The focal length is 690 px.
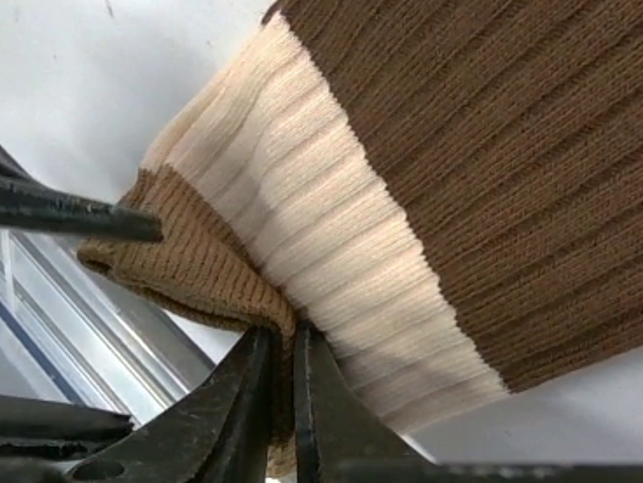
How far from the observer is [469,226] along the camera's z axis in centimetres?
11.0

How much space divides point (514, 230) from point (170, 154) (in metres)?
0.079

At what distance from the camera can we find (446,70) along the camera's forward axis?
0.105m

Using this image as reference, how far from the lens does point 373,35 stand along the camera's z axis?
11.2 cm

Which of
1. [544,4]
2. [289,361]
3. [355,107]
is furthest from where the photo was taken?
[289,361]

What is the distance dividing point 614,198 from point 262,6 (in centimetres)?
7.4

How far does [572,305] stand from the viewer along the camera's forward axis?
103 mm

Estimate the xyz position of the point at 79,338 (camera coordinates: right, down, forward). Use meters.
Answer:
(-0.088, 0.035, 0.247)

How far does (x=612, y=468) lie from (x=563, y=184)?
7.0 centimetres

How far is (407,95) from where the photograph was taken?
11.1cm

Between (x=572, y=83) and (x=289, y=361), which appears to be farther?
(x=289, y=361)

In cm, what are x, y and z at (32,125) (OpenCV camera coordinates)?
(-9.3, -3.7, 21.8)

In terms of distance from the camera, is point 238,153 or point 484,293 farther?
point 238,153

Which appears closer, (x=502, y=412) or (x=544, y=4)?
(x=544, y=4)

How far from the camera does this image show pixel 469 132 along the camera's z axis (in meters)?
0.105

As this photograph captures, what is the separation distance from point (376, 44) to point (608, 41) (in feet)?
0.121

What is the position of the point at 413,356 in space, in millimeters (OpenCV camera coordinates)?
(17, 21, 127)

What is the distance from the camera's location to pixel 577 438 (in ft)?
0.380

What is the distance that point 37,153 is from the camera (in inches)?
8.79

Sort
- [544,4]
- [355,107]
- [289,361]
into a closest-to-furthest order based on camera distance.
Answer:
[544,4], [355,107], [289,361]

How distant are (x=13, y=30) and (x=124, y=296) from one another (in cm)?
8.7

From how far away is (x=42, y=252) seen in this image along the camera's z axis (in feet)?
0.800
